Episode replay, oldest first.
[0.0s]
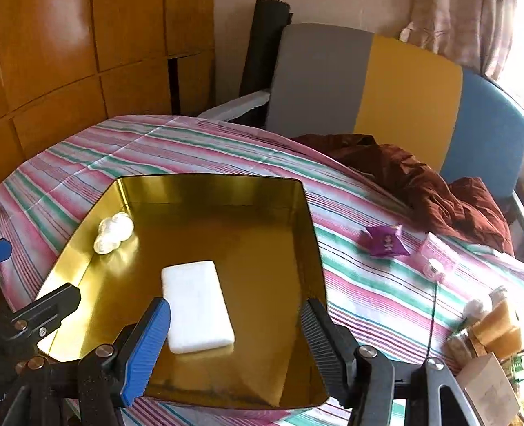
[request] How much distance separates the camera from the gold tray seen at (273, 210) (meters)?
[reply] 0.363 meters
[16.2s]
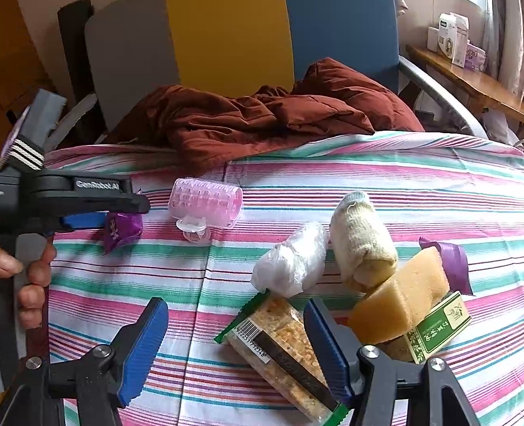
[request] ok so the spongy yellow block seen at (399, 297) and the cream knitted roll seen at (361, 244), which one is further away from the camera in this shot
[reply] the cream knitted roll
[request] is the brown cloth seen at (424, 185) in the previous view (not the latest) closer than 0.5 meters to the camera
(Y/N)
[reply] Y
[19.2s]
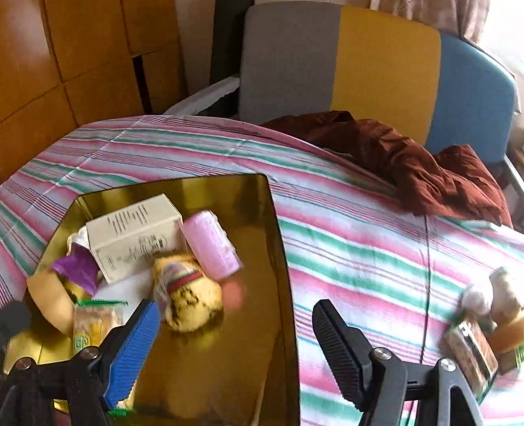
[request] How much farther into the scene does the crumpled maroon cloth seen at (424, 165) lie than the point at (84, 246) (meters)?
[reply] 0.090 meters
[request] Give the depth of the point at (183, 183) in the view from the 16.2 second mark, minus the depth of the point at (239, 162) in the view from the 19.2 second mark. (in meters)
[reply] -0.185 meters
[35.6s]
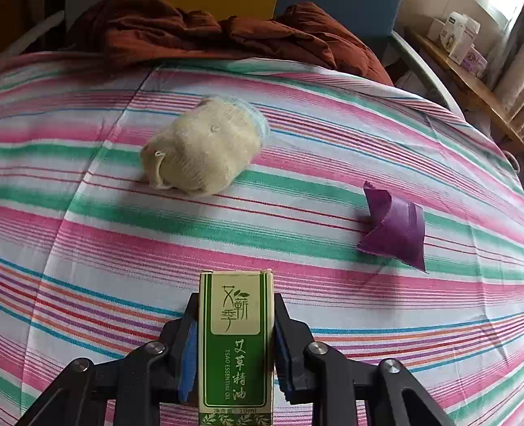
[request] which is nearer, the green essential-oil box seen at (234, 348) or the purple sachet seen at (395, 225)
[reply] the green essential-oil box
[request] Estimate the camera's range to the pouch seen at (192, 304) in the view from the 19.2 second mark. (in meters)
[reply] 0.190 meters
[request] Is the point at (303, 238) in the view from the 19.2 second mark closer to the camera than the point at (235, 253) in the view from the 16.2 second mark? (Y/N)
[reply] N
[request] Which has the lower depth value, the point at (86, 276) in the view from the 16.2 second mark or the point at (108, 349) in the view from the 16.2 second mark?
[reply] the point at (108, 349) in the view from the 16.2 second mark
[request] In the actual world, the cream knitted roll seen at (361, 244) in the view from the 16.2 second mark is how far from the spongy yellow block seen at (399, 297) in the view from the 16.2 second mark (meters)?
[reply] 0.046 meters
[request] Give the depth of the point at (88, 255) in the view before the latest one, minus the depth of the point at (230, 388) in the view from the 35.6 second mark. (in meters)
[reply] 0.140 meters
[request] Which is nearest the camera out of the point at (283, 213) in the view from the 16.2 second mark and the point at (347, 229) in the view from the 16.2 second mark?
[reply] the point at (347, 229) in the view from the 16.2 second mark
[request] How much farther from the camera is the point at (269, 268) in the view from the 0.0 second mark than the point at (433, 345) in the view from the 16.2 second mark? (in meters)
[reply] 0.157 meters
